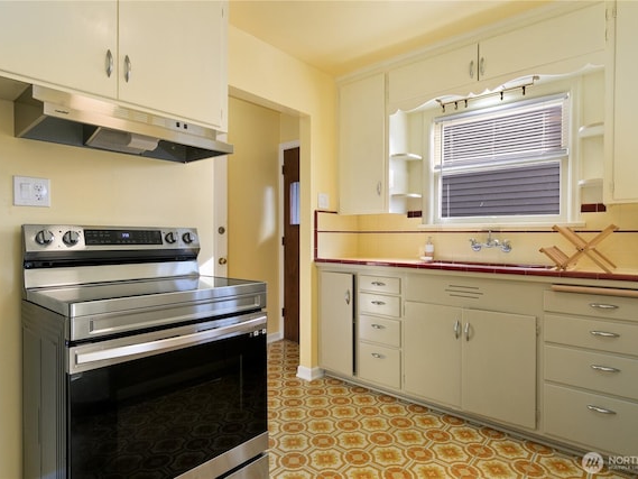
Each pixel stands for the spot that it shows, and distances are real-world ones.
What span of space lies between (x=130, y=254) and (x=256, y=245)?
7.47ft

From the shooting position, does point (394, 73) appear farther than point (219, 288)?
Yes

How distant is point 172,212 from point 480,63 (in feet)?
6.81

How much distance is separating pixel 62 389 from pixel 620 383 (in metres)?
2.28

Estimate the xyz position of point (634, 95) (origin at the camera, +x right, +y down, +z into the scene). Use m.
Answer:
(1.60, -0.73, 2.04)

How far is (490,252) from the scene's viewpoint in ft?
9.25

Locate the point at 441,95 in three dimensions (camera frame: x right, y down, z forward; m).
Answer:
(0.83, -0.97, 2.75)

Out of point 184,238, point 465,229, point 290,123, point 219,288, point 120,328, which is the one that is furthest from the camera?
point 290,123

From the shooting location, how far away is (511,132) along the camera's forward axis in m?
2.78

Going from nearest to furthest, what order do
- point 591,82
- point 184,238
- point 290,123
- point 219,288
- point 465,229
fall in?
point 219,288 < point 184,238 < point 591,82 < point 465,229 < point 290,123

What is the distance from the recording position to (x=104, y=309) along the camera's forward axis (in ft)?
4.10

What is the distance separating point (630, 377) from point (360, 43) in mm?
2466

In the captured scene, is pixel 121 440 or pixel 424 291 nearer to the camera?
pixel 121 440

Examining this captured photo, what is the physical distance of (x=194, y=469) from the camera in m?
1.50

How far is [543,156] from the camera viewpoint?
2.63 metres

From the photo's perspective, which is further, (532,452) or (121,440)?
(532,452)

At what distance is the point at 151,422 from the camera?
1385 mm

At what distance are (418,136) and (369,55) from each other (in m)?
0.72

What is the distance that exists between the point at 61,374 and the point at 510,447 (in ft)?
6.92

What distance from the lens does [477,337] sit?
7.62 feet

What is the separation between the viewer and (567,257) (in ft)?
7.51

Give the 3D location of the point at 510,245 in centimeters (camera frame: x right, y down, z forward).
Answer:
(130, 4, 274)

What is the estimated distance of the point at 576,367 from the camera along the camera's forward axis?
6.55ft
